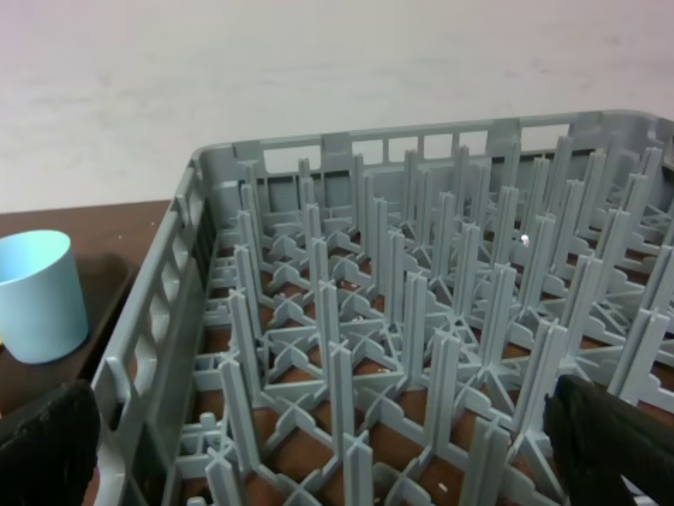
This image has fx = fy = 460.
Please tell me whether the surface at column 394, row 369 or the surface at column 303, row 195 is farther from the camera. surface at column 303, row 195
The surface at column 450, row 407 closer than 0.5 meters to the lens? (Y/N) Y.
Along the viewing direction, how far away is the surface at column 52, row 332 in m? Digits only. 0.329
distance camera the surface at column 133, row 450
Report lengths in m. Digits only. 0.208
